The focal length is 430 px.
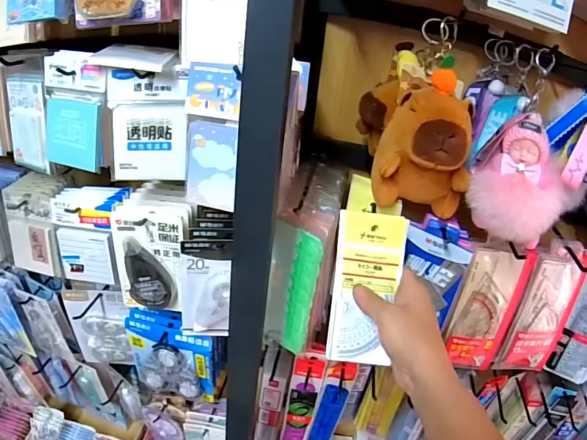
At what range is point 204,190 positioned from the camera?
0.399 metres

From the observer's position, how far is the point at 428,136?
0.338 metres

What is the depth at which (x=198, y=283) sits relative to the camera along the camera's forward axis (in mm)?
469

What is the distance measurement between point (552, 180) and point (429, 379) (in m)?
0.210

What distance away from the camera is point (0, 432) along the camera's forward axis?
75.9 cm

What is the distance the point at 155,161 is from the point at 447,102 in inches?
11.47

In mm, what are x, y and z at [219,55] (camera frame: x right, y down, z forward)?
(-64, -152, 364)

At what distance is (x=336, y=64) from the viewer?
1.806ft

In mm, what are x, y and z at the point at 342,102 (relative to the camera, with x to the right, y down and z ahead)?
(69, -164, 571)

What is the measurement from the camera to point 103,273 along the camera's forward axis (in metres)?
0.504

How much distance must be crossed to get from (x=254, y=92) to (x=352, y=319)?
221mm

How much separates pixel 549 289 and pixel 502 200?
0.203 m

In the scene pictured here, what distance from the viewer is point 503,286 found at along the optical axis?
0.456 metres

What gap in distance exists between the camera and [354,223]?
394 mm

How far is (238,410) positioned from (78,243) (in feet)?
0.953

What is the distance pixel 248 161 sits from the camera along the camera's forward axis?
11.84 inches

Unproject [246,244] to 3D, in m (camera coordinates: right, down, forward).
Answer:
(-0.037, 0.019, 0.333)

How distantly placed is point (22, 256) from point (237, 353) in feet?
1.210
